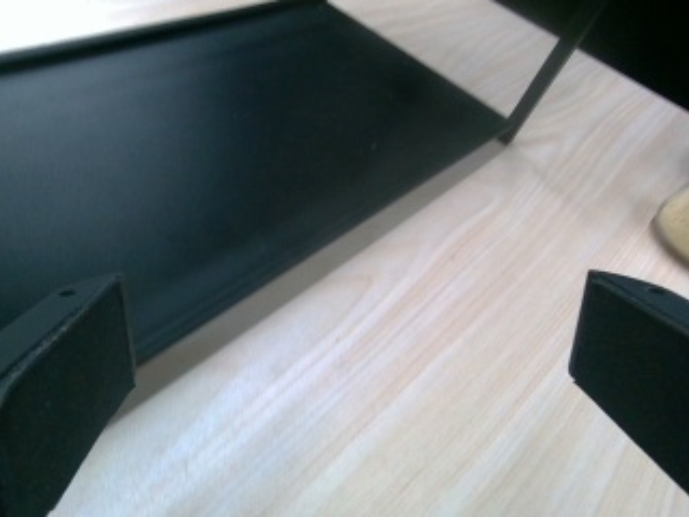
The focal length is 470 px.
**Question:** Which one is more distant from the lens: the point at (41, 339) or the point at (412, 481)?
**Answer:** That would be the point at (412, 481).

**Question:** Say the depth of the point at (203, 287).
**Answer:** Maybe 0.178 m.

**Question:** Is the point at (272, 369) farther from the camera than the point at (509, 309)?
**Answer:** nope

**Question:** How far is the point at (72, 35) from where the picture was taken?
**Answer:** Somewhere near 0.259 m.

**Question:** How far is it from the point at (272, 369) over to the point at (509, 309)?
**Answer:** It comes to 0.116 m.

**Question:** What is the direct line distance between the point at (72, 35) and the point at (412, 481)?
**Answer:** Looks like 0.292 m.

